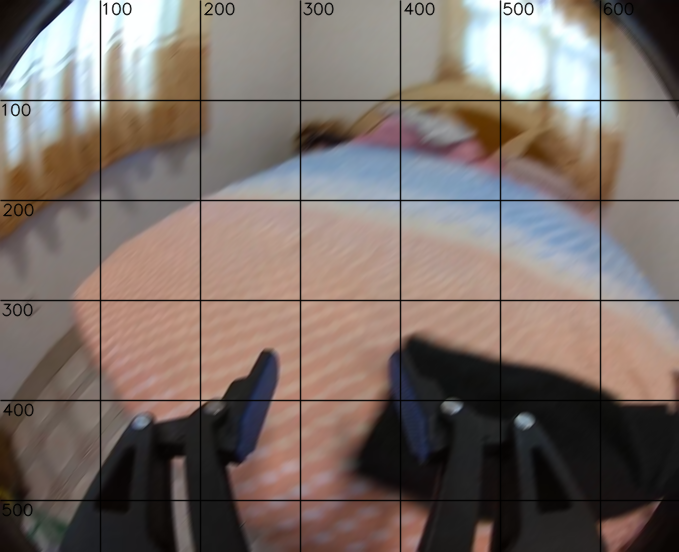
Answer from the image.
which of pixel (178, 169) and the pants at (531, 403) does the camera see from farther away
Pixel (178, 169).

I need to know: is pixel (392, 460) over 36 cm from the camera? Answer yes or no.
No.

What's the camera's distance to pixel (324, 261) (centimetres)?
34.7 cm.

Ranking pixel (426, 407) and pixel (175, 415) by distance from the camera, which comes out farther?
Pixel (175, 415).

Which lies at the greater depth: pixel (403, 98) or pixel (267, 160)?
Pixel (267, 160).

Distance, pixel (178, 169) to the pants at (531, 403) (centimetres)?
157.8 cm.

